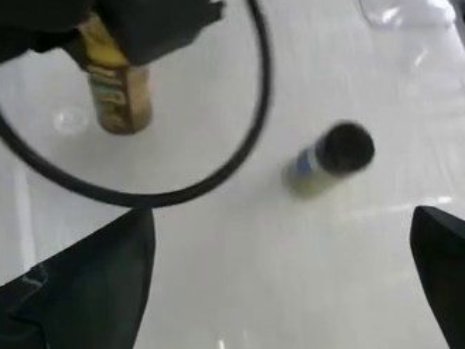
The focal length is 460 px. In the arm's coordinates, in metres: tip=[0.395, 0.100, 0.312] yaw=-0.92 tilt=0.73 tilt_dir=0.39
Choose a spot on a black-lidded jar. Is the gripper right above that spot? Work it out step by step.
Black-lidded jar: pixel (334, 154)
Spot straight below the gripper: (180, 294)
Offset right in the image ≈ 0.111 m
Offset up in the image ≈ 0.106 m
Image right, in the arm's axes = (cos(yaw), sin(yaw)) = (cos(-0.92), sin(-0.92)) = (0.606, -0.796)
Image up, in the arm's axes = (-sin(yaw), cos(yaw)) = (0.796, 0.606)
Move = offset right · image right + offset up · image up = 0.111 · (0.606, -0.796) + 0.106 · (0.796, 0.606) = (0.152, -0.024) m
Goal = tip + move = (0.395, 0.100) + (0.152, -0.024) = (0.547, 0.076) m
Length of the move = √(0.152² + (-0.024)²) = 0.154 m
Lined up (within 0.02 m)? 0.154 ≥ 0.02, so no
